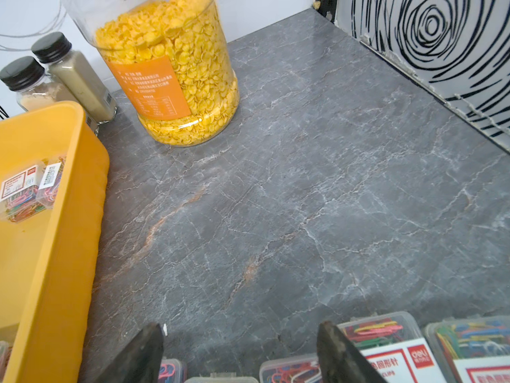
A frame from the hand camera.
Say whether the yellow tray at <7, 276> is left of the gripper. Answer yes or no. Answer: yes
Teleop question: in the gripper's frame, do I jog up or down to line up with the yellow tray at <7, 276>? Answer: down
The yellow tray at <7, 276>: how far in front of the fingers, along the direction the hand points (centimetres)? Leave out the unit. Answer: 12.2
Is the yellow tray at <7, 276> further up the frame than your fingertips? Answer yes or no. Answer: yes
